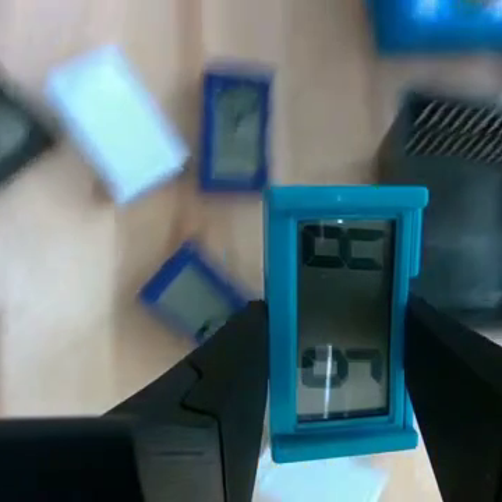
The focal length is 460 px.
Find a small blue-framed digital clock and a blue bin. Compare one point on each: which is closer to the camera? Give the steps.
Small blue-framed digital clock: pixel (342, 230), depth ≈ 9.7 cm
Blue bin: pixel (420, 27), depth ≈ 21.3 cm
Depths: 9.7 < 21.3
Answer: small blue-framed digital clock
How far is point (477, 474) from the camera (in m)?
0.069
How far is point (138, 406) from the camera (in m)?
0.061
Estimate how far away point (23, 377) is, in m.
0.194
